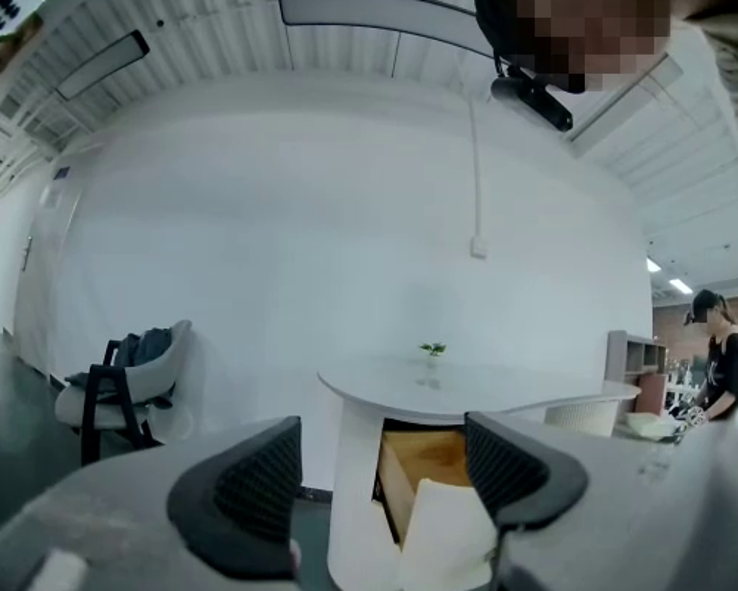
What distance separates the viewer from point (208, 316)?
89.8 centimetres

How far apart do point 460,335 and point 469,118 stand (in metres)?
1.384

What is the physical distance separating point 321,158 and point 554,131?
1835 millimetres

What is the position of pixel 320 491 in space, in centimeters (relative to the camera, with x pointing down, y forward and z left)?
(87.7, 78.4, 22.8)

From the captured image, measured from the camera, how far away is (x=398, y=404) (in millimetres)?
343

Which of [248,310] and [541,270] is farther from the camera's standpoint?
[541,270]

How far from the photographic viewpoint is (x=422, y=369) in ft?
2.789

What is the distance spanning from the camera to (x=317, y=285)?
37.24 inches

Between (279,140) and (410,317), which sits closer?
(410,317)

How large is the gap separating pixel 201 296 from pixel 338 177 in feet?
2.869

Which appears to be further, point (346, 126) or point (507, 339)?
point (346, 126)

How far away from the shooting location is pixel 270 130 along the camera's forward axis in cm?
105.7

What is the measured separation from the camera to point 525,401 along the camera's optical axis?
38.1cm

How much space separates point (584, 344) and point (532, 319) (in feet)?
1.554

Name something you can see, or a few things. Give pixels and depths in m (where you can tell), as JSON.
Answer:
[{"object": "white wall", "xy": [270, 214], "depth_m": 0.983}, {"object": "long curved lamp", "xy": [374, 12]}, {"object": "cap", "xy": [704, 302]}, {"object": "small green plant", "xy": [430, 352], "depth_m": 0.841}, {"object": "dark-framed chair", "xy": [123, 389]}]

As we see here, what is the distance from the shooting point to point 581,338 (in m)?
0.987

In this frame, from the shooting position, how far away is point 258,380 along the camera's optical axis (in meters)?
0.871

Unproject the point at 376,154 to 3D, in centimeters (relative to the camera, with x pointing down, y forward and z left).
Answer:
(-75.1, 106.2, -3.4)
